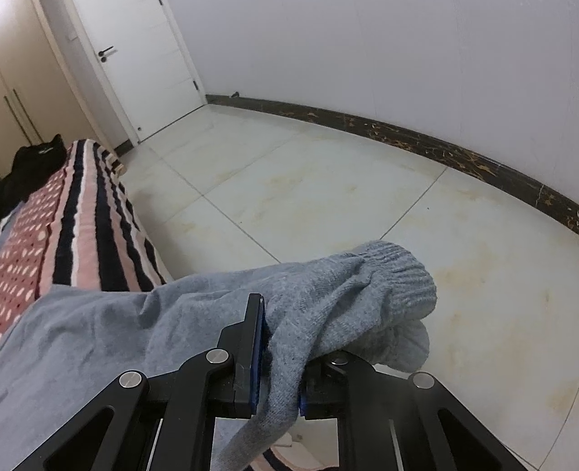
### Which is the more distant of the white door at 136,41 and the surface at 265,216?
the white door at 136,41

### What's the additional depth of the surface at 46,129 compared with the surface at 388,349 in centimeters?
118.1 cm

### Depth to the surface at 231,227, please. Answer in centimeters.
104.0 cm

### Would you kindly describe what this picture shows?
A black gripper is at a bunched-up grey-blue cloth lying over a striped, patterned fabric, with a pale tiled floor, a white wall with a dark baseboard and a door in the background.

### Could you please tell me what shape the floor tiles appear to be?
The floor tiles look rectangular, with straight edges.

